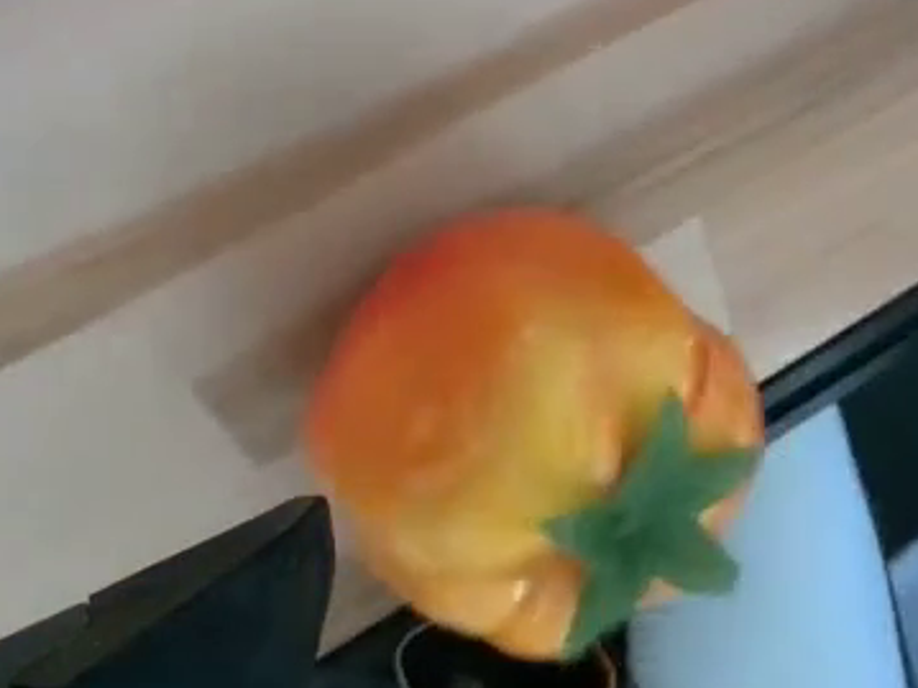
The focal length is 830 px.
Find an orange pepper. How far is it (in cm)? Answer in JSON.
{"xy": [497, 425], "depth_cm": 12.0}
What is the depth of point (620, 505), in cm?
12.9
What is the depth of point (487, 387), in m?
0.120
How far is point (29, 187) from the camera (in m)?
0.131
